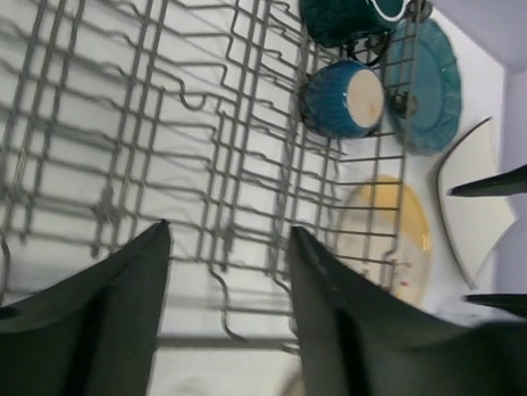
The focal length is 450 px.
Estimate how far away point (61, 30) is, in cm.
35.4
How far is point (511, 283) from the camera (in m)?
0.825
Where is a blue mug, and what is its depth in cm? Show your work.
Position in the image: (342, 98)
Opposite edges: (300, 99), (384, 99)
Size in the image = 384 − 300 = 84 px
Physical size ≈ 9.3 cm
Depth = focal length × physical size / size in the image = 450 × 9.3 / 84 = 49.8 cm
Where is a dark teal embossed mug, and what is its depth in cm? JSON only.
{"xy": [354, 0], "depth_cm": 46.0}
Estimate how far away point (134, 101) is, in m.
0.391
